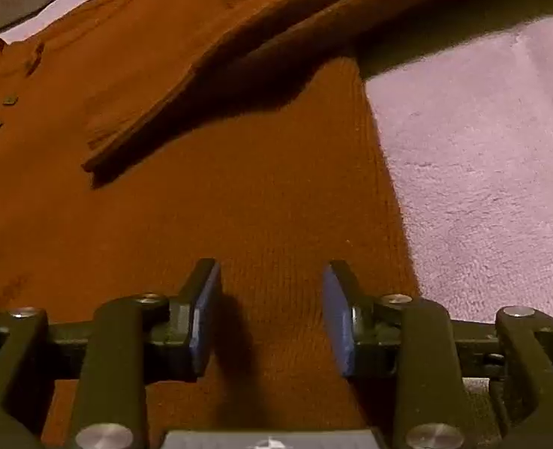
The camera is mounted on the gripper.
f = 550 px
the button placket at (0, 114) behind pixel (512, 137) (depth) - 17.8 cm.
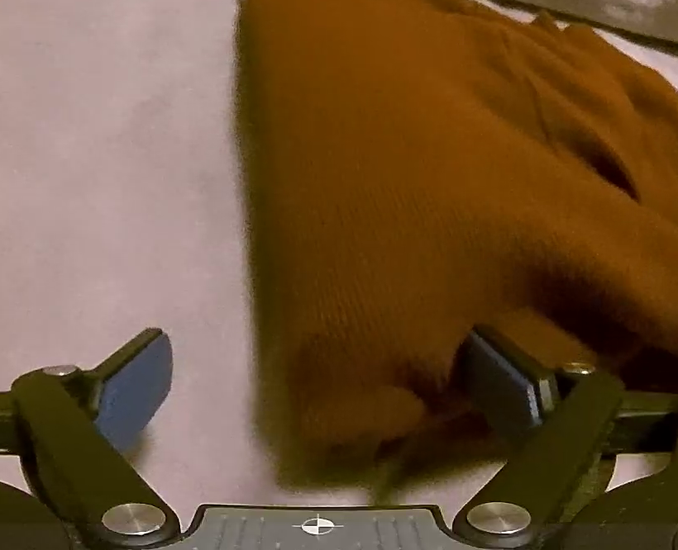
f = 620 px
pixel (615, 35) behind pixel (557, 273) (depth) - 26.2 cm.
